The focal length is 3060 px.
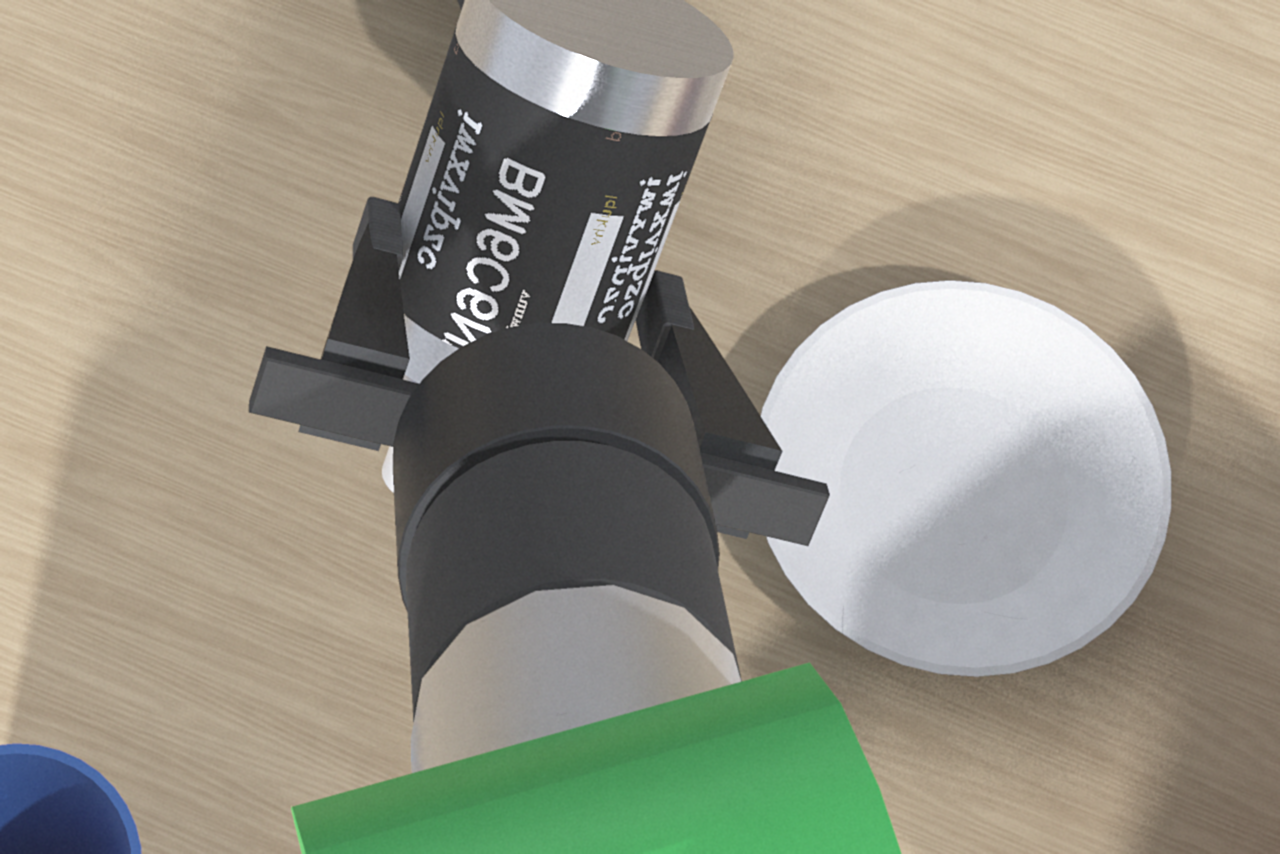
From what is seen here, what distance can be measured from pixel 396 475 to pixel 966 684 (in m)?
0.415

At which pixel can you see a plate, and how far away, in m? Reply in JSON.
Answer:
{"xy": [969, 477], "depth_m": 1.042}

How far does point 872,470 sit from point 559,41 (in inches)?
14.91

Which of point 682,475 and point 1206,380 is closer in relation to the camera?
point 682,475

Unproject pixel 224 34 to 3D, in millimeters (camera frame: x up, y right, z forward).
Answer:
(140, -148, 1092)

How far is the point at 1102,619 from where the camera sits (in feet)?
3.298

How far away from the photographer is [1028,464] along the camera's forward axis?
104.5 cm

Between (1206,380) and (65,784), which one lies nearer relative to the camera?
(65,784)

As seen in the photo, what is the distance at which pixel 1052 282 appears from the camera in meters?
1.075

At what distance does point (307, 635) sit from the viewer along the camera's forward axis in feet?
3.326

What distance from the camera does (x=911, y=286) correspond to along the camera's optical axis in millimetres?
1044

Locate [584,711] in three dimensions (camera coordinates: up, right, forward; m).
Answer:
(-0.049, -0.010, 0.529)

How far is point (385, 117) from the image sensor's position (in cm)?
108.4

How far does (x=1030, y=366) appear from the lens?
1.050 m

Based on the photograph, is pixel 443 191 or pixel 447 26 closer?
pixel 443 191

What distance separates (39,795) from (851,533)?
286 mm

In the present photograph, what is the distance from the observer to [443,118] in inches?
28.07

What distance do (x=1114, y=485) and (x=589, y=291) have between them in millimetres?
364
